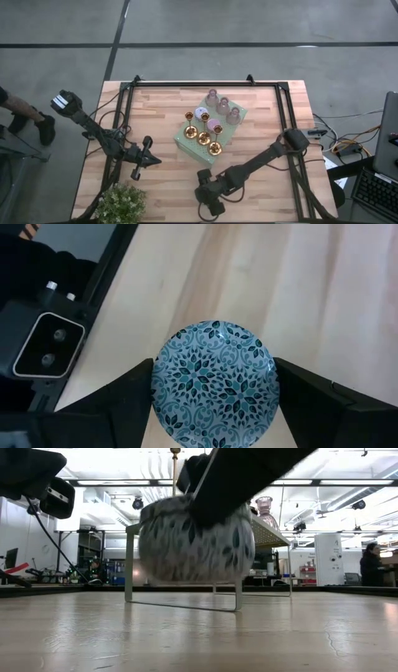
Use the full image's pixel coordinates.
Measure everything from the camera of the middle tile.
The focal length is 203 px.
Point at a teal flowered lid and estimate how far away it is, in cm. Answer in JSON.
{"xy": [214, 379], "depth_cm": 9.2}
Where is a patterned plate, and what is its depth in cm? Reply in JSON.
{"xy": [157, 395], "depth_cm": 9.1}
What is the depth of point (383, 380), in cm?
15.7
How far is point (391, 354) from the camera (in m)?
0.161
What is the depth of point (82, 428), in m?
0.047
